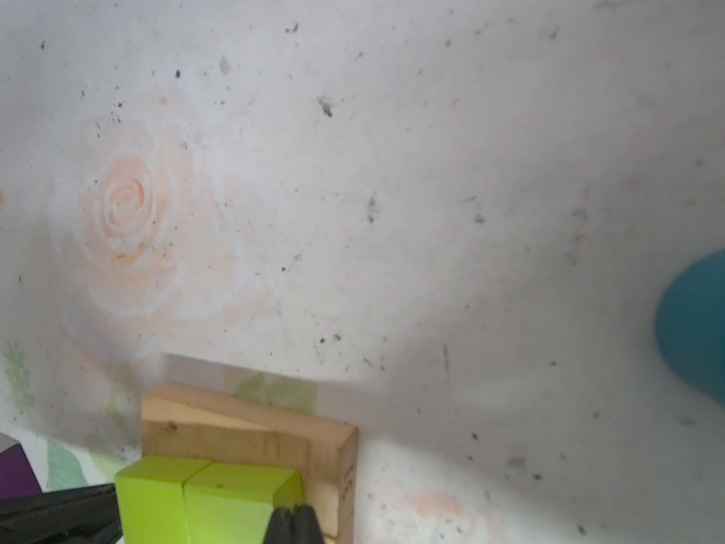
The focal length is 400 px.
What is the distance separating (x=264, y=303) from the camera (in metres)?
0.125

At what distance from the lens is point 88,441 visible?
6.08 inches

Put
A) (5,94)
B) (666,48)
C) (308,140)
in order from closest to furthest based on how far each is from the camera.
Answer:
(666,48) → (308,140) → (5,94)

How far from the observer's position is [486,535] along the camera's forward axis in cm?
10.7

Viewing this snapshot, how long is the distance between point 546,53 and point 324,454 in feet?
0.341

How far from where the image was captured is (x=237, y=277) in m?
0.128

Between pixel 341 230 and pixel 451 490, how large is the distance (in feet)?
0.239

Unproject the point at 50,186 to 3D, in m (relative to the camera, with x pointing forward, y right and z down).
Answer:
(0.156, -0.137, -0.036)

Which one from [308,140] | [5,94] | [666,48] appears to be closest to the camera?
[666,48]

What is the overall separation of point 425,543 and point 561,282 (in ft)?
0.244

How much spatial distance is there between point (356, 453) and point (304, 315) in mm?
41

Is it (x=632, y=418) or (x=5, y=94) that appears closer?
(x=632, y=418)

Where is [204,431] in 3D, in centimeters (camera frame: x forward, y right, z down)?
(11.6, -5.0, 4.7)

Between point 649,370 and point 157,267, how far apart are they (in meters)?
0.145

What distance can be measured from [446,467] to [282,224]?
0.079 m

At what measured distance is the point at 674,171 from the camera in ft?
0.311

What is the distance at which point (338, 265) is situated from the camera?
0.117 m

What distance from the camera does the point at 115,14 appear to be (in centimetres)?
14.0

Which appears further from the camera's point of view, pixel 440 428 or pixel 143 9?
pixel 143 9

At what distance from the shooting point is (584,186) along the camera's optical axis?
0.099m

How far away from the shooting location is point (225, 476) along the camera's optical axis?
4.13 inches

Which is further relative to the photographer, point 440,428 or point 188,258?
point 188,258

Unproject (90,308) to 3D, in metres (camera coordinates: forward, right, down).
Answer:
(0.150, -0.115, 0.014)
